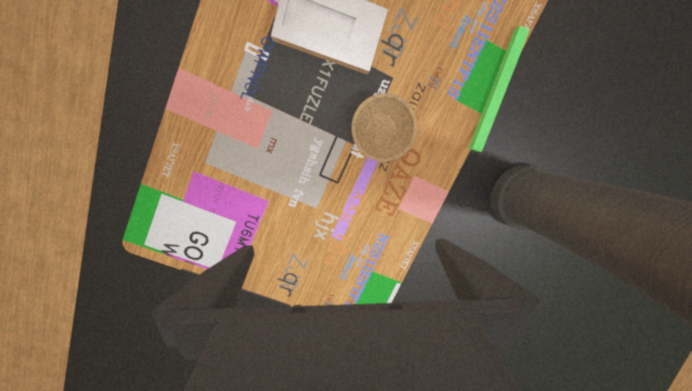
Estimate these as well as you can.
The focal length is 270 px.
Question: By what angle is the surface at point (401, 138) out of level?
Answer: about 49 degrees

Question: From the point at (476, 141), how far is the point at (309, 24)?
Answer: about 9.9 in

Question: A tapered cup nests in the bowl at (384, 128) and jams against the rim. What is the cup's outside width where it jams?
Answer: about 2.8 in

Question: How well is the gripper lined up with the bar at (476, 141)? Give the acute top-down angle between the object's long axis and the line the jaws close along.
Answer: about 71 degrees

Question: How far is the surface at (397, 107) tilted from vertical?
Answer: about 37 degrees

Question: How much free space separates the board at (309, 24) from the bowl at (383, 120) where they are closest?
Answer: about 1.2 in

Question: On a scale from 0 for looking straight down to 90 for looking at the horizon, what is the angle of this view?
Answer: about 13 degrees

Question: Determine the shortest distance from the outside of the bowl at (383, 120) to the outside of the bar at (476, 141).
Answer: about 3.4 in

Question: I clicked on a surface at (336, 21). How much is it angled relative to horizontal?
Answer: about 0 degrees

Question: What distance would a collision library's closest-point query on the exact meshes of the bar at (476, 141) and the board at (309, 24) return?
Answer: about 6.3 in

